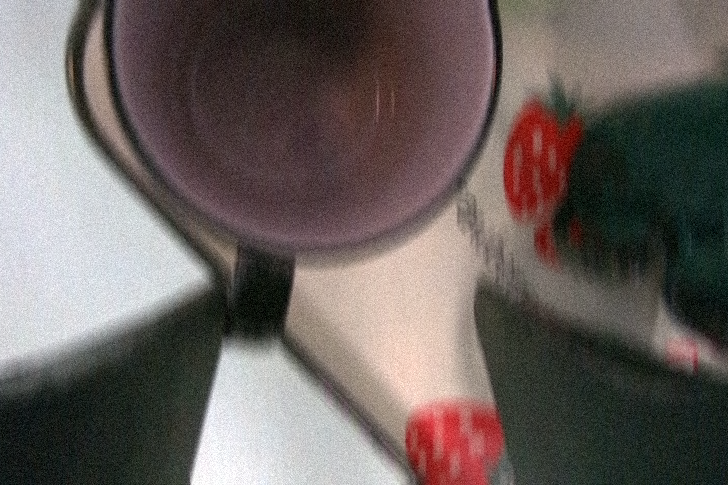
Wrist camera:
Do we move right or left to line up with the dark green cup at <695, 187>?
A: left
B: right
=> B
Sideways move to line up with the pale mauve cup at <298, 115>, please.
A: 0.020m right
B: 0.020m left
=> B
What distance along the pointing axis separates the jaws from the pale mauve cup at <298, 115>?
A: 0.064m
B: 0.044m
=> A
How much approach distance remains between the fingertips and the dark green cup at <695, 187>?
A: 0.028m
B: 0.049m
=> A
